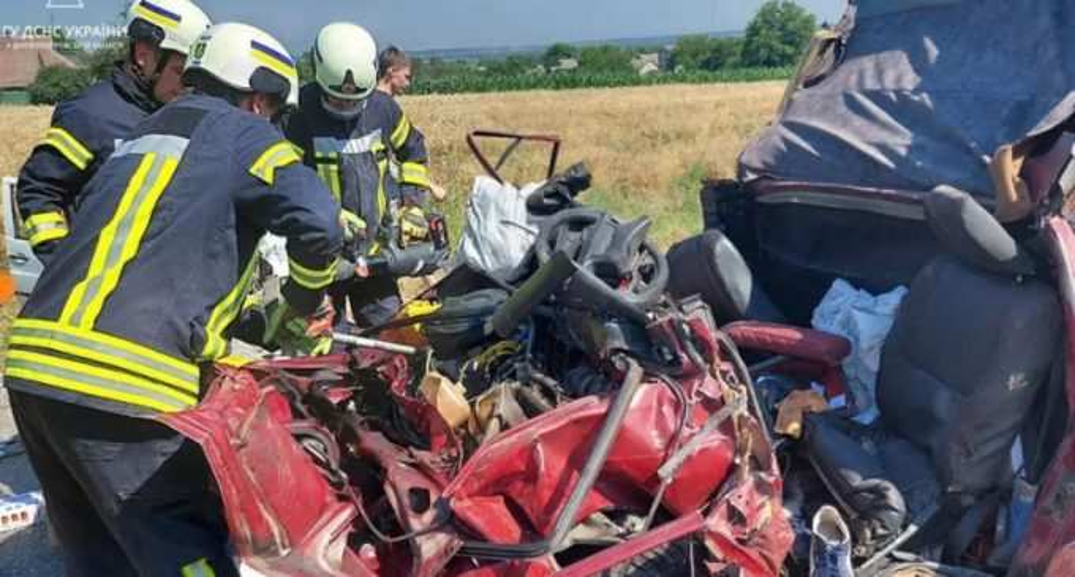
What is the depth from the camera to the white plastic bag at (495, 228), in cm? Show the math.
Edges: (509, 182), (491, 276)
Actual size across the view ~ 33.1 cm
Apparent size = sqrt((509 - 491)**2 + (276 - 182)**2) = 96 px
Focal length ~ 1030 px
Depth = focal length * actual size / apparent size = 1030 * 33.1 / 96 = 355.1 cm
